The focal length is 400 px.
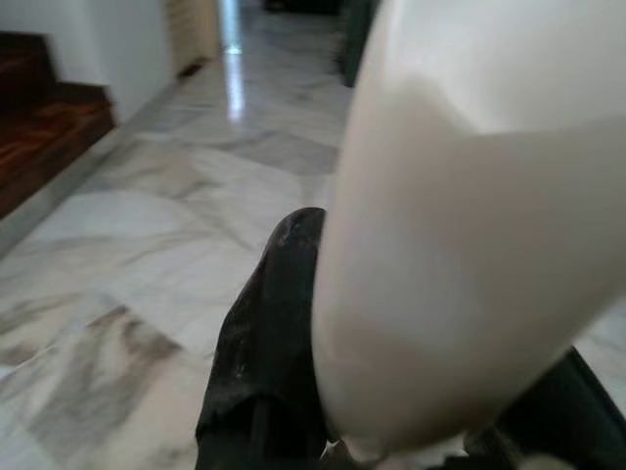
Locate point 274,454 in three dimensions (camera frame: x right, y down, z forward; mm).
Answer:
(-7, 38, 67)

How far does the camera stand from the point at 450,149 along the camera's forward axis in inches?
2.29

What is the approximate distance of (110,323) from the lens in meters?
0.942

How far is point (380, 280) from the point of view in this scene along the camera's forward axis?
6.7cm

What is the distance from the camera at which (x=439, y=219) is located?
60 millimetres

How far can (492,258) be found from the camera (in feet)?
0.198

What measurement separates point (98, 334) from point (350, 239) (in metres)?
1.017

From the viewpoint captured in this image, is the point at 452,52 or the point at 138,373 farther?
the point at 138,373

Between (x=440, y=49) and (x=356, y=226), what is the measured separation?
0.030 m

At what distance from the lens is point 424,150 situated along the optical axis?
0.195ft

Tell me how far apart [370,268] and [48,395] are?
0.991 metres

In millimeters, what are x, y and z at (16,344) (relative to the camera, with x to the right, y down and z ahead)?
(-670, 257, 892)

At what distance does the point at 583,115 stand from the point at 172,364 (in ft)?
3.081

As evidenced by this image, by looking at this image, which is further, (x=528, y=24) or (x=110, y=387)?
(x=110, y=387)

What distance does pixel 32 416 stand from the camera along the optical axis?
0.790 meters

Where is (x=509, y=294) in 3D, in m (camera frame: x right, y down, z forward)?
(0.031, 0.010, 0.062)

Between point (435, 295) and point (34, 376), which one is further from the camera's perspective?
point (34, 376)

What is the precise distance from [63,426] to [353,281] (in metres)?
0.947

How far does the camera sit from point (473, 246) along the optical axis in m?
0.060

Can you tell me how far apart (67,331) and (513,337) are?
3.513 feet

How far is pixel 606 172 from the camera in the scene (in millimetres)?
55
